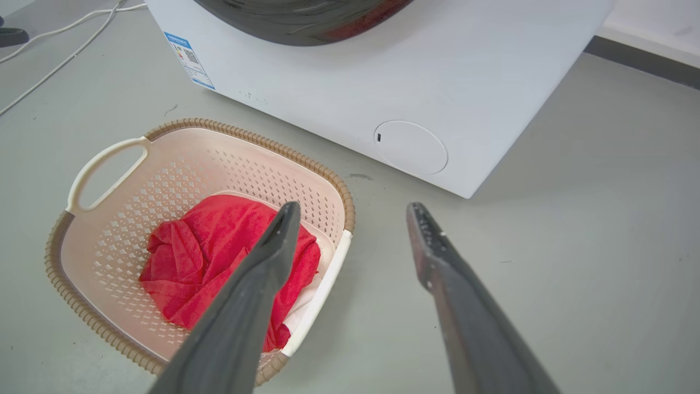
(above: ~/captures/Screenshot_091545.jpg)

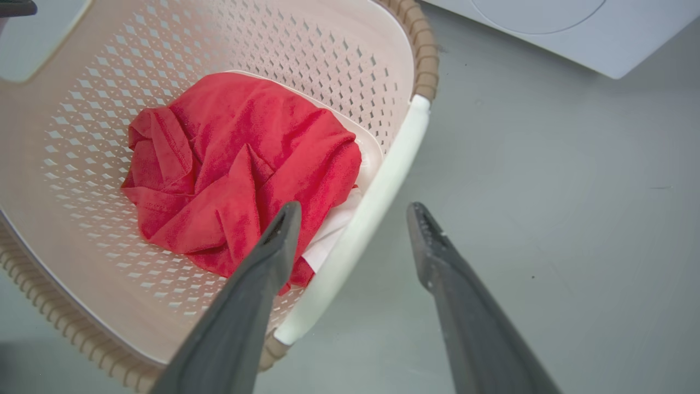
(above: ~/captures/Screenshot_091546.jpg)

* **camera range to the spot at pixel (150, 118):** 10.7 inches
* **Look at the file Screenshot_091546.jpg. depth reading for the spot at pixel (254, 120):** 11.0 inches
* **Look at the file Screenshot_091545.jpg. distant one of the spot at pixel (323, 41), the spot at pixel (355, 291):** the spot at pixel (355, 291)
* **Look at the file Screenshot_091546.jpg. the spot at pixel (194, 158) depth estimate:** 10.8 inches
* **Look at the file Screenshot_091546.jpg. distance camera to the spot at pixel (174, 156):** 10.5 inches
